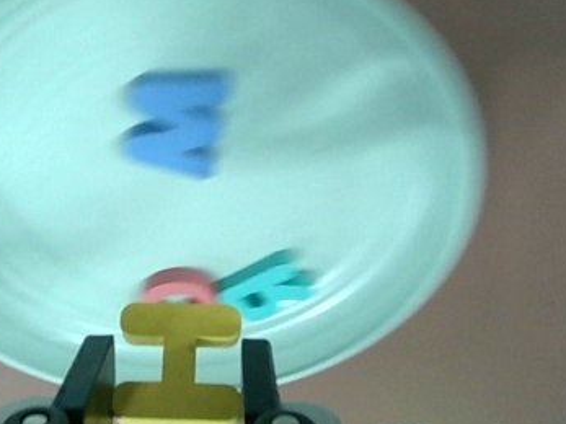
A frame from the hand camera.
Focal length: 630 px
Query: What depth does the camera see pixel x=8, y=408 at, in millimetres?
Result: 123 millimetres
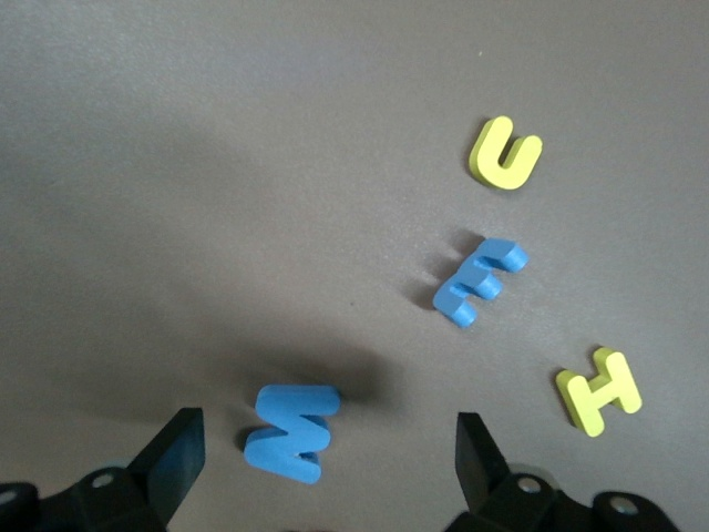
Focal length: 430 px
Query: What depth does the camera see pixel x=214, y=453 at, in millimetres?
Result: 168 millimetres
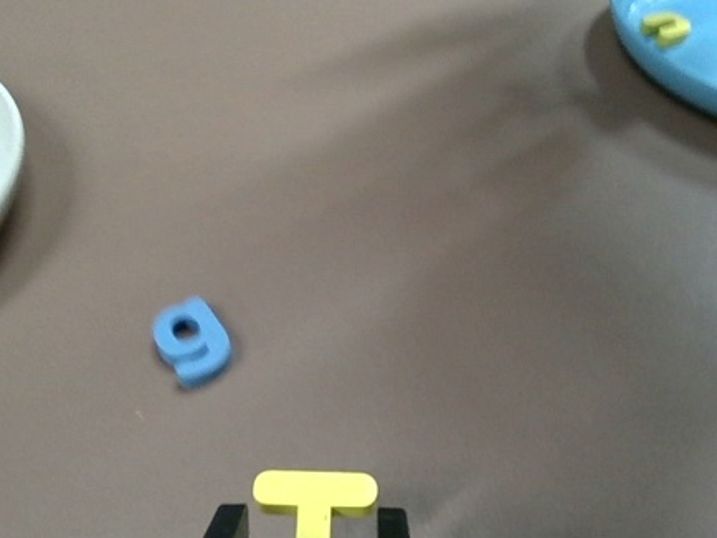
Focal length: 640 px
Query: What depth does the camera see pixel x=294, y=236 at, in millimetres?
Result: 277 millimetres
